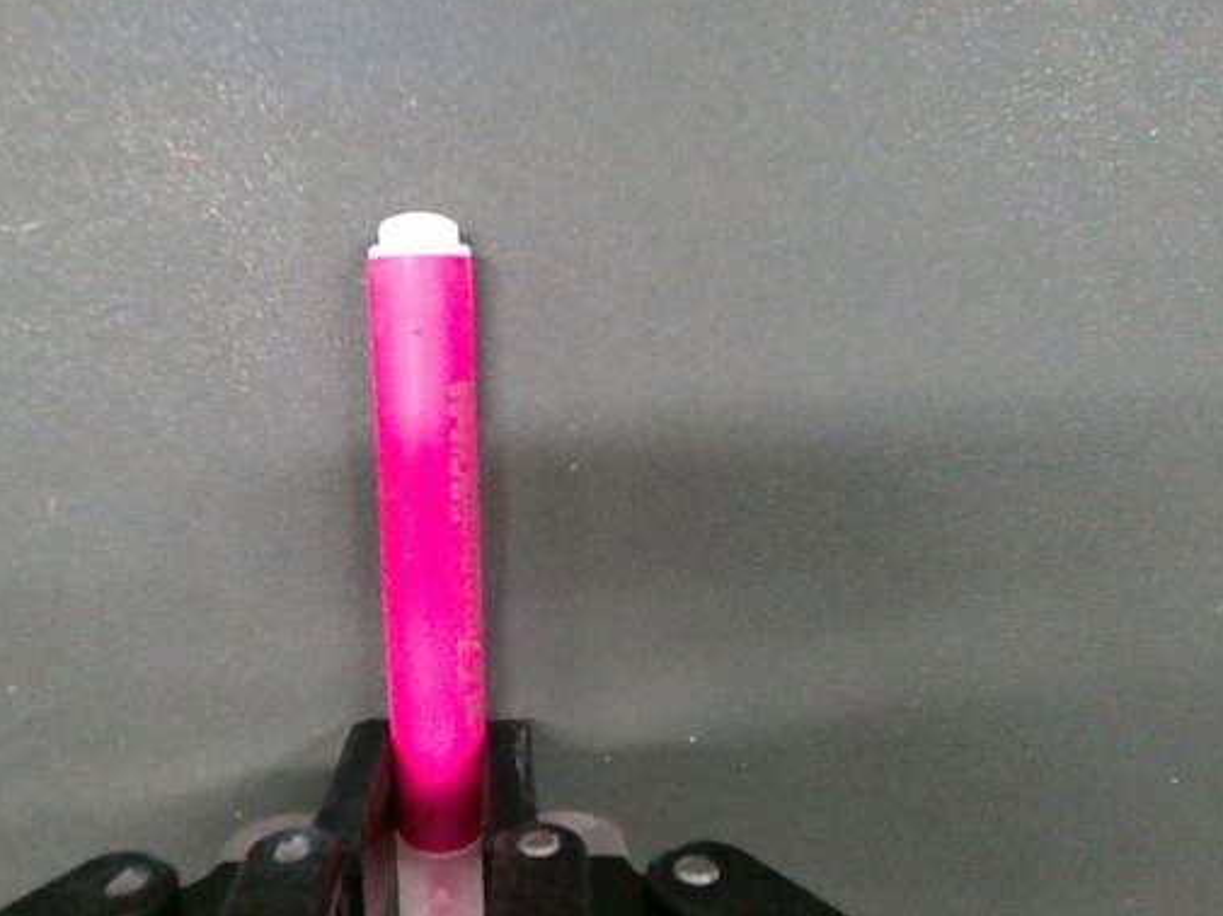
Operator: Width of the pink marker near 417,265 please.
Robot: 1.4 centimeters
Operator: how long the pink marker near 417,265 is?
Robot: 9.8 centimeters
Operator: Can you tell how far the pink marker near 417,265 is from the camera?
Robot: 12.9 centimeters
